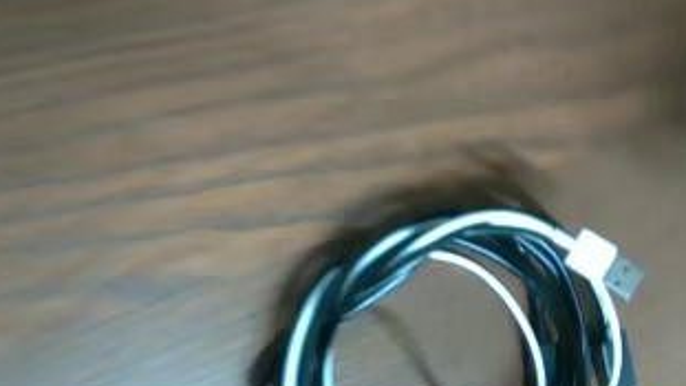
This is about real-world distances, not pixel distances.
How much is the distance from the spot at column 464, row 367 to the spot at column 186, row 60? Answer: 6.4 inches
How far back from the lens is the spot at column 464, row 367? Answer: 11.4 inches
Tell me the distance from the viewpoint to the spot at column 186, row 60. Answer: 10.3 inches
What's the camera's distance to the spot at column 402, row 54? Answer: 11.4 inches
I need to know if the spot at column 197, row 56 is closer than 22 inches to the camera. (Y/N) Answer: Y
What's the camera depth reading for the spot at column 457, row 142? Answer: 11.6 inches
